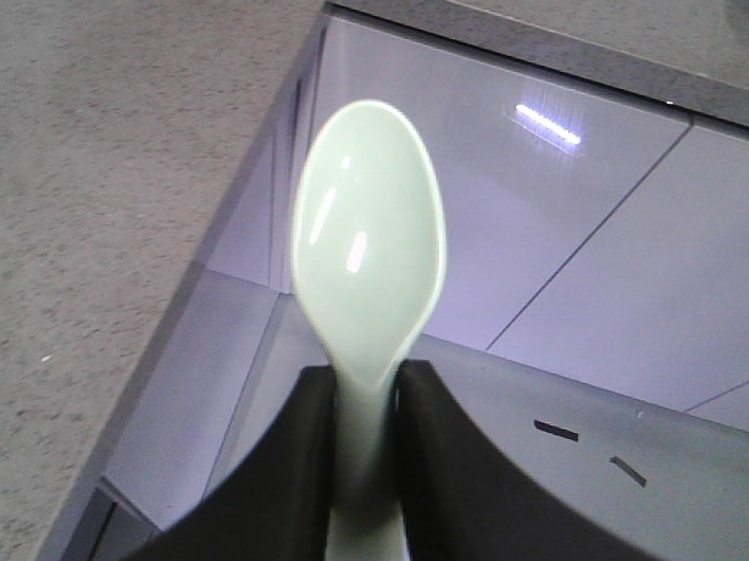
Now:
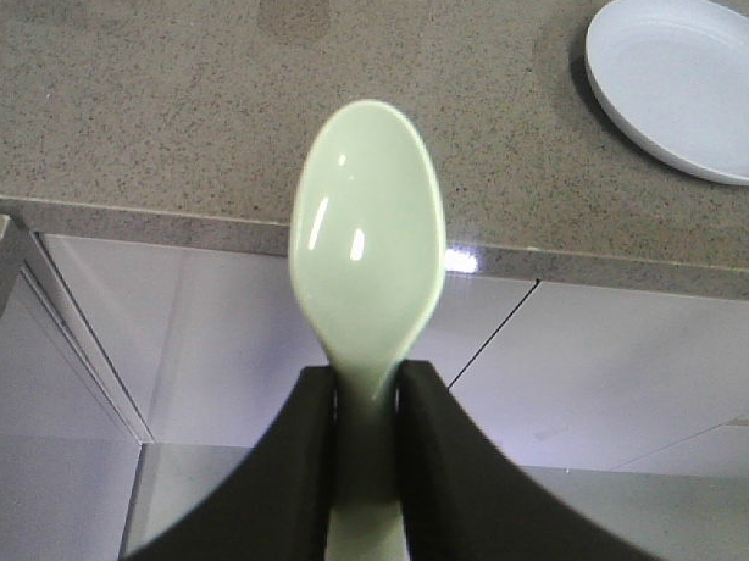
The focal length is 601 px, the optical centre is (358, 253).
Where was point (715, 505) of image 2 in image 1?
out of view
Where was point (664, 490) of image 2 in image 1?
[733, 454]
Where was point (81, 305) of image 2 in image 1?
[319, 97]
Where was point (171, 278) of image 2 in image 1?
[402, 73]
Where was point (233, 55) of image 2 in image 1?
out of view
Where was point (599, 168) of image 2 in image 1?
out of view
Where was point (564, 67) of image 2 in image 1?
out of view
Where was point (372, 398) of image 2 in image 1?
moved
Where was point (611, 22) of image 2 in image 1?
out of view
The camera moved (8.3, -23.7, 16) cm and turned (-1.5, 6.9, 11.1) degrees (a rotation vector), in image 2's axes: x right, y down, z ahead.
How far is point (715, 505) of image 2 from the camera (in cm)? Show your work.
Match in image 1: out of view, so can't triangulate
Estimated depth ≈ 123.2 cm
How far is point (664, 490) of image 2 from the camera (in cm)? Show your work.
Match in image 1: (733, 454)
Lens distortion: small
Without the rotation = (733, 454) rotated by (1.5, -6.9, -11.1) degrees = (664, 361)
Shift in y = 361 − 490 = -129 px
Pixels from centre = 361 − 253 = 108 px
Depth = (focal length × move down − pixels from centre × move ahead) ÷ shift = (601 × (-23.7) − 108 × 16) ÷ (-129) = (-14243.7 − 1728) ÷ (-129) = -15971.7 ÷ (-129) = 123.8 cm
